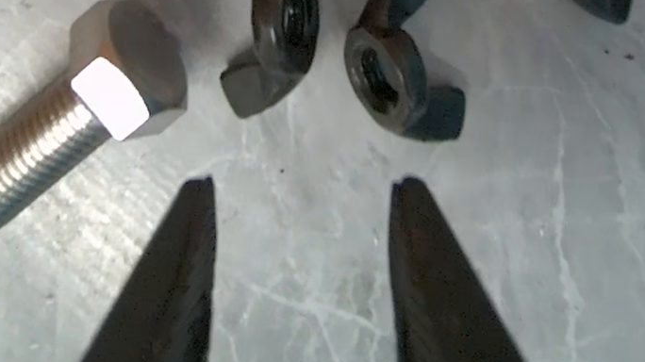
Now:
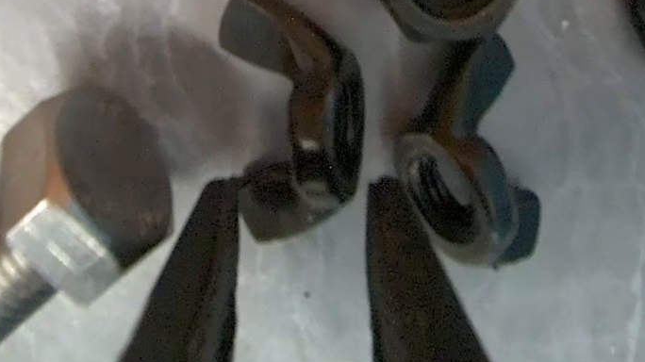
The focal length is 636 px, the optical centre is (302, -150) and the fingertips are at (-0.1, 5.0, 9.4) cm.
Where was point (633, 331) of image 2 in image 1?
[558, 217]
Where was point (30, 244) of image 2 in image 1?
[91, 96]
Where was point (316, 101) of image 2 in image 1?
out of view
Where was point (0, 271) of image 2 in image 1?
[68, 117]
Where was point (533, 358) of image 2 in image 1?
[473, 237]
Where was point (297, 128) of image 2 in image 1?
[258, 16]
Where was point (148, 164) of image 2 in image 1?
[167, 51]
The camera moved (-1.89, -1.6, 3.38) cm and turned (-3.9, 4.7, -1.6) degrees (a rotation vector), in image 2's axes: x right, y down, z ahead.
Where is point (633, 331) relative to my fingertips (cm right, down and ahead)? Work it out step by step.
Match in image 1: (558, 217)
Lens distortion: small
Corrected for the turn = (558, 217) rotated by (3.9, -4.7, 1.6) degrees = (482, 158)
Parallax in y = 158 - 331 = -173 px
Pixels from centre = 158 - (-150) = 308 px
Depth = (focal length × move down - pixels from centre × move ahead) / parallax = (636 × (-1.6) - 308 × 3.38) / (-173) = (-1017.6 - 1041.04) / (-173) = -2058.64 / (-173) = 11.9 cm
Right of the camera ≈ 6.2 cm
Down from the camera ≈ 8.5 cm
Offset = (right, down, depth) - fingertips = (6.2, 8.5, 11.9) - (-0.1, 5.0, 9.4) = (6.3, 3.5, 2.5) cm
Between the fingers? no
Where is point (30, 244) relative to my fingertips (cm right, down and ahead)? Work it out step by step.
Match in image 1: (91, 96)
Lens distortion: small
Corrected for the turn = (91, 96) rotated by (3.9, -4.7, 1.6) degrees = (31, 48)
Parallax in y = 48 - 244 = -196 px
Pixels from centre = 48 - (-150) = 198 px
Depth = (focal length × move down - pixels from centre × move ahead) / parallax = (636 × (-1.6) - 198 × 3.38) / (-196) = (-1017.6 - 669.24) / (-196) = -1686.84 / (-196) = 8.6 cm
Right of the camera ≈ -3.7 cm
Down from the camera ≈ 5.0 cm
Offset = (right, down, depth) - fingertips = (-3.7, 5.0, 8.6) - (-0.1, 5.0, 9.4) = (-3.6, 0.0, -0.8) cm
Between the fingers? maybe
